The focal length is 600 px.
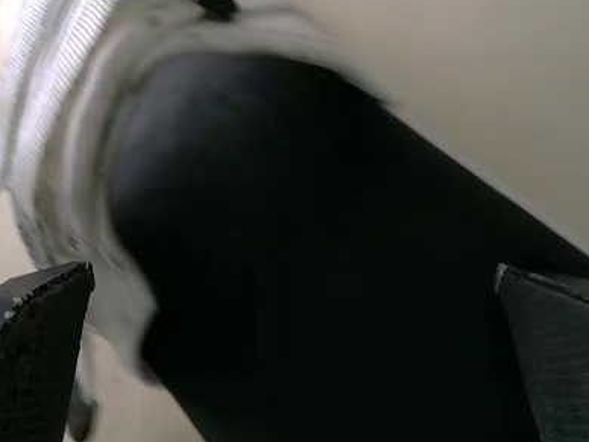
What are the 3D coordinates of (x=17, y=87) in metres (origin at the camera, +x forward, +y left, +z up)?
(0.125, 0.060, 0.029)

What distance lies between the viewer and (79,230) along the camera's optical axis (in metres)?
0.123

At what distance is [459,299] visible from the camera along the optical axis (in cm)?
10.7

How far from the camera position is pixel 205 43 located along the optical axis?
5.12 inches

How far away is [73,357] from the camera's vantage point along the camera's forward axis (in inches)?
3.55

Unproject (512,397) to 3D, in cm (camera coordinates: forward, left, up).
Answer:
(9.8, -3.5, -2.8)

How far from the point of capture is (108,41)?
12.0 cm

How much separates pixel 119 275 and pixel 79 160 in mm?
26

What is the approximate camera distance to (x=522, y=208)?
113 millimetres

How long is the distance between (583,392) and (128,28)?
0.103 m

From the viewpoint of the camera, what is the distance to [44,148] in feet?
0.393

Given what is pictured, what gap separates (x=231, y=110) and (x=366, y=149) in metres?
0.040

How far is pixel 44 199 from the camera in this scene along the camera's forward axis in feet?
0.397

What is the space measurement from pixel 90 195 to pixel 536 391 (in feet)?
0.298

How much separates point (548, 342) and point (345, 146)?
0.063m

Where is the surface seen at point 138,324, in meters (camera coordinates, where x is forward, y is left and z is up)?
(0.129, 0.034, -0.023)

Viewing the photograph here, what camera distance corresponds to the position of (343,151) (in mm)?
134
